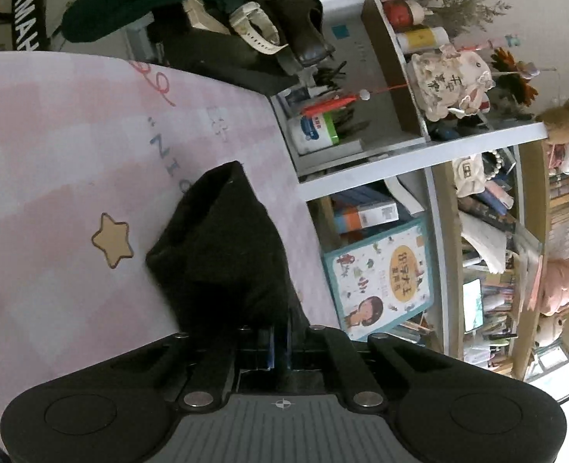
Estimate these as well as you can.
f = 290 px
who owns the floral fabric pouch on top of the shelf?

I can't tell who owns it from a photo.

Find the depth of the surface at (x=66, y=153). (Unit: cm) Format: JSON

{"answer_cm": 9.6}

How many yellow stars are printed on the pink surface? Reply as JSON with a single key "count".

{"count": 1}

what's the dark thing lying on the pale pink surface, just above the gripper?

It's a crumpled piece of black cloth.

I'd like the distance from the camera to the surface at (x=376, y=304). (Unit: cm) Format: JSON

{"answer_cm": 61.9}

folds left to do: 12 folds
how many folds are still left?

There are 12 folds left to do.

Which is closer: the surface at (x=338, y=16), the point at (x=51, y=170)? Format: JSON

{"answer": "point at (x=51, y=170)"}

